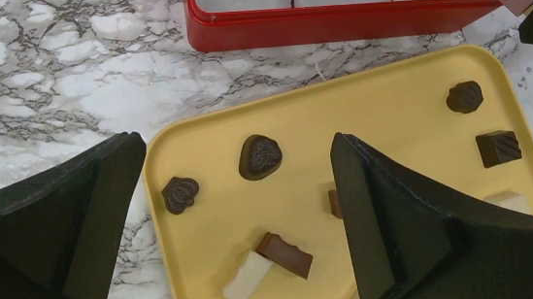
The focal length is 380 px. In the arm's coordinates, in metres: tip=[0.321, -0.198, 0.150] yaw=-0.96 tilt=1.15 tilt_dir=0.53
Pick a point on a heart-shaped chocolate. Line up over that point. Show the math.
Heart-shaped chocolate: pixel (260, 156)
Going straight down, the gripper lands at: (210, 168)
Offset right in the image ~ 0.033 m
Offset up in the image ~ 0.007 m
Image right, in the arm's axes = (cos(yaw), sin(yaw)) = (cos(-0.96), sin(-0.96)) = (0.574, -0.819)
Image up, in the arm's axes = (-sin(yaw), cos(yaw)) = (0.819, 0.574)
Move = offset right * image right + offset up * image up = 0.033 * (0.574, -0.819) + 0.007 * (0.819, 0.574) = (0.025, -0.023) m
Target = tip + move = (0.321, -0.198) + (0.025, -0.023) = (0.346, -0.221) m
Distance to move = sqrt(0.025**2 + (-0.023)**2) = 0.034 m
Lined up before moving (within 0.02 m)? 0.034 >= 0.02, so no
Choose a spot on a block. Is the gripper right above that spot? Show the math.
Block: pixel (285, 253)
Going straight down, the gripper lands at: (210, 168)
Offset right in the image ~ 0.049 m
Offset up in the image ~ -0.057 m
Image right, in the arm's axes = (cos(yaw), sin(yaw)) = (cos(-0.96), sin(-0.96)) = (0.574, -0.819)
Image up, in the arm's axes = (-sin(yaw), cos(yaw)) = (0.819, 0.574)
Move = offset right * image right + offset up * image up = 0.049 * (0.574, -0.819) + (-0.057) * (0.819, 0.574) = (-0.019, -0.073) m
Target = tip + move = (0.321, -0.198) + (-0.019, -0.073) = (0.302, -0.271) m
Distance to move = sqrt((-0.019)**2 + (-0.073)**2) = 0.075 m
Lined up (within 0.02 m)? 0.075 >= 0.02, so no
